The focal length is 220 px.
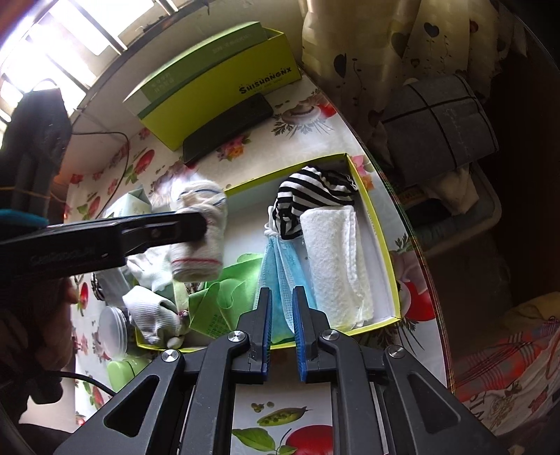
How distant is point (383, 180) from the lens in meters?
0.193

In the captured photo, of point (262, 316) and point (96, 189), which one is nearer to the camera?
point (262, 316)

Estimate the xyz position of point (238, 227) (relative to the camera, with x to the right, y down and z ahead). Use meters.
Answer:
(-0.045, -0.011, 0.233)

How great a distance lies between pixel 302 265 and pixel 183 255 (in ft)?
0.333

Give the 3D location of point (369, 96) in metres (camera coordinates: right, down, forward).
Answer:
(0.162, -0.256, 0.303)

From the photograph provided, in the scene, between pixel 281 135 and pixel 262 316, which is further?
pixel 281 135

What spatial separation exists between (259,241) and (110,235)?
0.522 feet

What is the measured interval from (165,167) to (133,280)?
0.218 m

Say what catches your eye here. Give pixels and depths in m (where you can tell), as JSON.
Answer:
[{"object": "roll", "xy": [200, 238], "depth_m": 0.136}, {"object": "blue face mask", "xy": [280, 259], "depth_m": 0.171}, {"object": "white towel", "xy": [333, 266], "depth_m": 0.161}, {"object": "green cloth", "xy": [231, 284], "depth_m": 0.186}, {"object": "clear lid", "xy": [112, 329]}]

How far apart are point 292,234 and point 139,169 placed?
401mm

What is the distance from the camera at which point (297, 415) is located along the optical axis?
153 mm

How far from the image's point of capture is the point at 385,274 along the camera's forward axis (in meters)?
0.154

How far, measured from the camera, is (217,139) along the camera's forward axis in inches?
11.65

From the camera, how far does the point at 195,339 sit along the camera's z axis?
19.4 centimetres

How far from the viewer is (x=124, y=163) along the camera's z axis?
17.38 inches

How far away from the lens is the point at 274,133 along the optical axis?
270mm

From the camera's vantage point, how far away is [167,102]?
0.260 meters

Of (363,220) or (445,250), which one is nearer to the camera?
(363,220)
